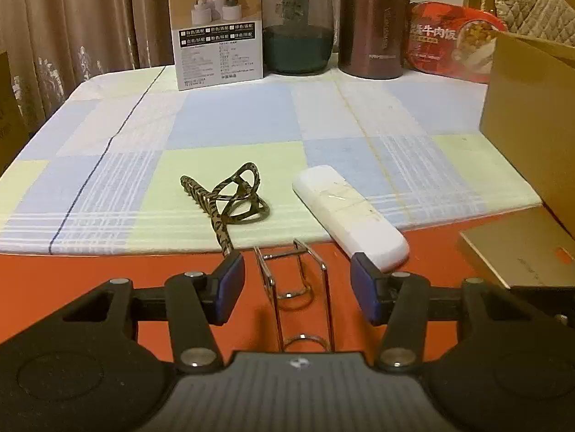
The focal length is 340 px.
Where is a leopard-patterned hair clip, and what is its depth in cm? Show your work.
Pixel: (245, 192)
Edge pixels: (207, 214), (259, 183)
Apparent size = sqrt((259 - 207)**2 + (214 - 183)**2) = 61 px
True size ~ 4.5 cm
Distance = focal length * true size / apparent size = 340 * 4.5 / 61 = 25.1 cm
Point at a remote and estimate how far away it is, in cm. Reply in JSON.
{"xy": [342, 210], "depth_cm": 24.6}
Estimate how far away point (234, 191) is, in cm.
28.6
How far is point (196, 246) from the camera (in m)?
0.23
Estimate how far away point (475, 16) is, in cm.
48.8
